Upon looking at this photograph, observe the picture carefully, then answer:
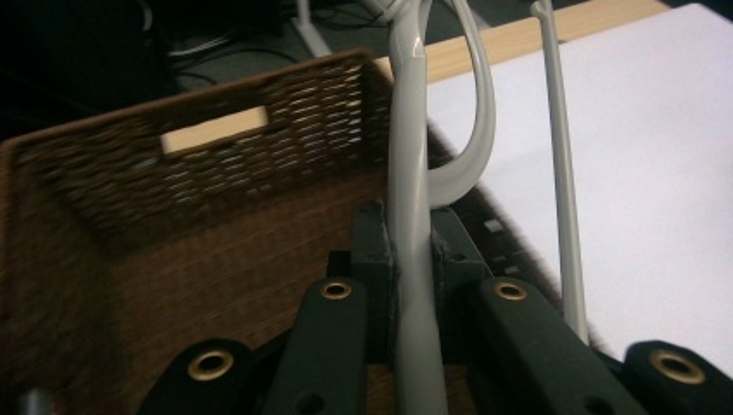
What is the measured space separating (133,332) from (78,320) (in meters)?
0.051

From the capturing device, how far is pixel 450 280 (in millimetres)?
78

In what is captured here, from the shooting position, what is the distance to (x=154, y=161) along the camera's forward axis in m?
0.303

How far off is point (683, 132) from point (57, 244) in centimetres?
61.5

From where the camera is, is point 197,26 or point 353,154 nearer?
point 353,154

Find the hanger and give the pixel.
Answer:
(414,260)

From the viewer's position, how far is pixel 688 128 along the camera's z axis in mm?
433

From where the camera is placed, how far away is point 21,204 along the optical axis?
235mm

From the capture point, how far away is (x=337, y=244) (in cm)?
33.9

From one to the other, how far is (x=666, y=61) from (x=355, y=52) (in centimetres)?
46.2

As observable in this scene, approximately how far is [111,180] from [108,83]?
3.819 ft

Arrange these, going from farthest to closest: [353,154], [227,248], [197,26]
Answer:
[197,26]
[353,154]
[227,248]

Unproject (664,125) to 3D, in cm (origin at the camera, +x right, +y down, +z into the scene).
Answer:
(35.0, -9.7, 43.6)

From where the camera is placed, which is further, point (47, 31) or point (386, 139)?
point (47, 31)

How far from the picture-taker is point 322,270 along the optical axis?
326 mm

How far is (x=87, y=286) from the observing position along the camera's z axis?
10.79 inches

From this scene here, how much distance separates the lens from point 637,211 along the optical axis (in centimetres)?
36.9

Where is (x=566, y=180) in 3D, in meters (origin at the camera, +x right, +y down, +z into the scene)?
(0.087, -0.012, 0.162)
